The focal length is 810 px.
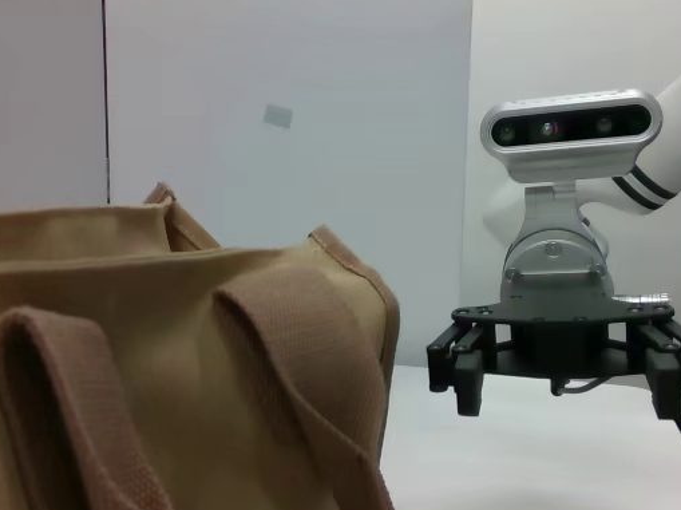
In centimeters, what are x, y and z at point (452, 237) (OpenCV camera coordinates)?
(12.1, -1.9, 87.7)

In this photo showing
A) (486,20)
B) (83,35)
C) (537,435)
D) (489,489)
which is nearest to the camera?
(489,489)

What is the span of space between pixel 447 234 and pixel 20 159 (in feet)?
1.424

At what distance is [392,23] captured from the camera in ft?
2.790

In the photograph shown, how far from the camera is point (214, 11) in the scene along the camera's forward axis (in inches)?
34.48

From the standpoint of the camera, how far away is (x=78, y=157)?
2.806 ft

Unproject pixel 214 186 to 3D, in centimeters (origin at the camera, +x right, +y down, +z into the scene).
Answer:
(-14.1, -7.7, 91.1)

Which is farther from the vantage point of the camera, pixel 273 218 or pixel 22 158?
pixel 273 218

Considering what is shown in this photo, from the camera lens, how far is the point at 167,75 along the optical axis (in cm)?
89.6

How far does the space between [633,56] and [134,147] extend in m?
1.062

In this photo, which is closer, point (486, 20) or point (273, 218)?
point (273, 218)

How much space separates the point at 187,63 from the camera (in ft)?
2.922

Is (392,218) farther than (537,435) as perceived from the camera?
Yes

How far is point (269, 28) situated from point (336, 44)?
0.074 m

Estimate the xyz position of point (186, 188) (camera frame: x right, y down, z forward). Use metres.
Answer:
(-0.174, -0.076, 0.916)

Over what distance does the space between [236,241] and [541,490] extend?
1.537 feet

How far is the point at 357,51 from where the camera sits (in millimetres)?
861

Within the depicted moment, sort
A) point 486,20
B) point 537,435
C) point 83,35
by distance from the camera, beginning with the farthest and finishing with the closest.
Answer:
point 486,20, point 83,35, point 537,435

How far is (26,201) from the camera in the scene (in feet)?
2.507

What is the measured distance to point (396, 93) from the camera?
861 millimetres

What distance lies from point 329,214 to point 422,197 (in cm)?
10.3

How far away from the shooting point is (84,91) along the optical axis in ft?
2.810

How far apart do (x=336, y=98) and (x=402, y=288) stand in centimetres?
21.8
